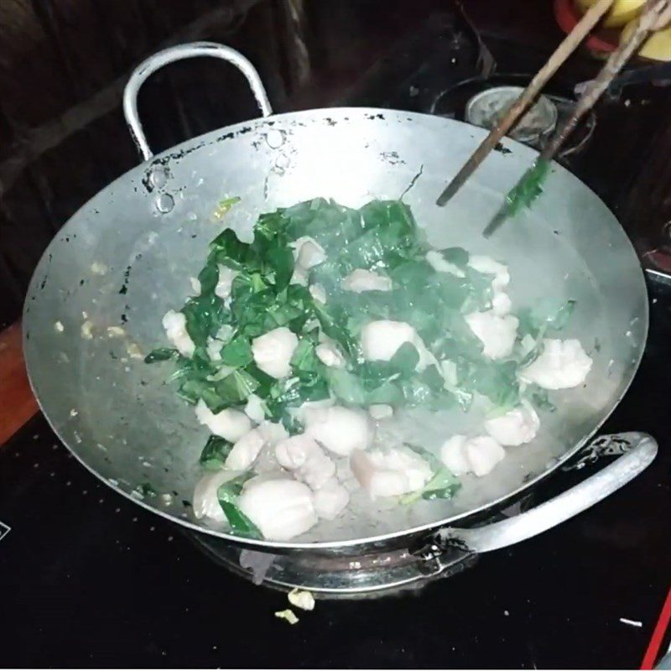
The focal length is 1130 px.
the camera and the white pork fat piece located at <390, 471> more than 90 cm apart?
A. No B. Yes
A
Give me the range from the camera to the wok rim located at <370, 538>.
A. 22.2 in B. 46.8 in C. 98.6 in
A
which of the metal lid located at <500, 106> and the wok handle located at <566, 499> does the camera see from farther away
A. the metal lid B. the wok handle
A
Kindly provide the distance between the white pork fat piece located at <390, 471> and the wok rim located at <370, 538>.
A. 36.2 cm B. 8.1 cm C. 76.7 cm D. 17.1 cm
B
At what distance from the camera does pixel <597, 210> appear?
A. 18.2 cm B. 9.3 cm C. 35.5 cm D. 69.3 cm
D
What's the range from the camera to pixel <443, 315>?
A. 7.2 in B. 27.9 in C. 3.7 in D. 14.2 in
B
